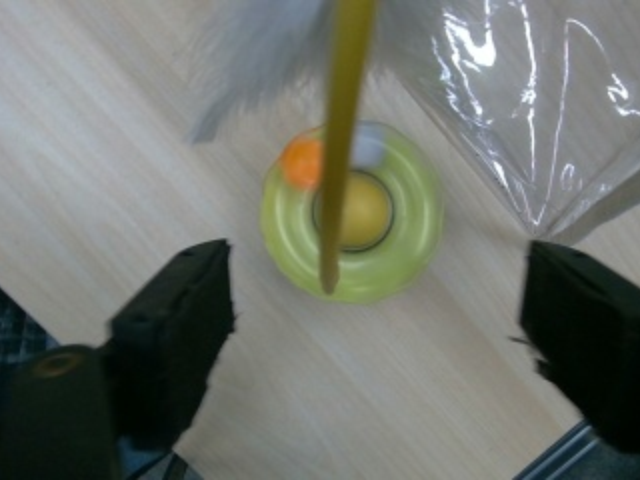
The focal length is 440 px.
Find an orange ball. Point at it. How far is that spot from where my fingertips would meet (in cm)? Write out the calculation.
Where the fingertips would meet: at (373, 265), depth ≈ 11.2 cm
Orange ball: at (303, 151), depth ≈ 18.8 cm
Forward = object depth − fingertip depth = 18.8 − 11.2 = 7.6 cm
Right of the fingertips ≈ -2.4 cm
Down from the fingertips ≈ -4.5 cm
Total distance = √(forward² + right² + down²) = √(7.6² + (-2.4)² + (-4.5)²) = 9.2 cm
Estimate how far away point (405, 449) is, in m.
0.278
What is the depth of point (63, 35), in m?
0.225
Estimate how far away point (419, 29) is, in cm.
24.4
